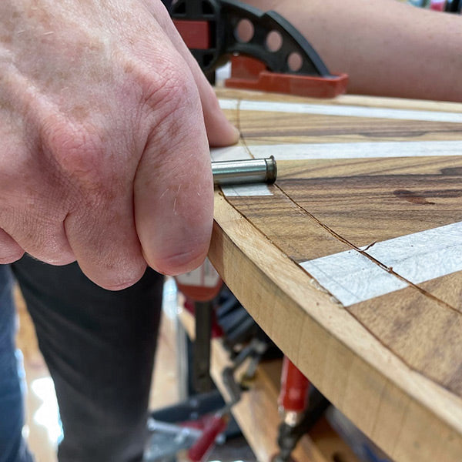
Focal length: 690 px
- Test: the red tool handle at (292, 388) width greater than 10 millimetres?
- Yes
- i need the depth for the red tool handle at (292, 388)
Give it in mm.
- 740 millimetres
